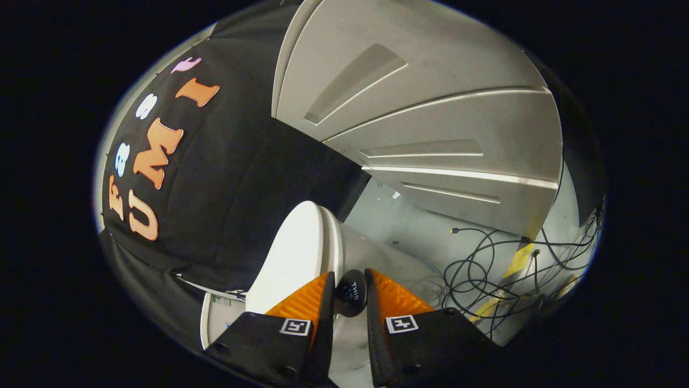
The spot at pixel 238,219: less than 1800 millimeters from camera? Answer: Yes.
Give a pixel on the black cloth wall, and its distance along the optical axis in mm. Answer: 226,178, 731 millimeters
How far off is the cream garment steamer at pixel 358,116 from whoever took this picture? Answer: The camera can't see the cream garment steamer from here.
